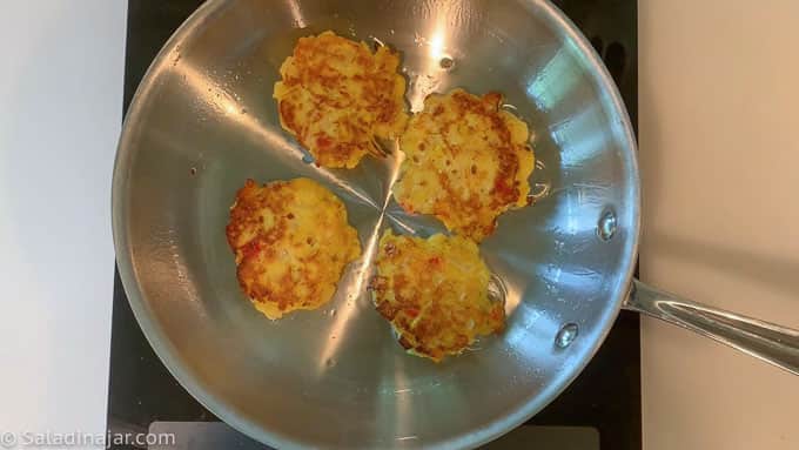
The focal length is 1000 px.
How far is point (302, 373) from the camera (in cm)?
59.2
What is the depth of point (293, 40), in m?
0.61
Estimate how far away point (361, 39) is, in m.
0.62
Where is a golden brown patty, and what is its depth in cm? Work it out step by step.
Pixel: (464, 162)
Edges: (460, 234), (469, 94)
Span in the image = √((469 - 460)² + (234 - 94)²) = 140 px
Real span ≈ 8.5 cm
Distance = focal length · real span / span in the image = 1000 · 8.5 / 140 = 60.7 cm
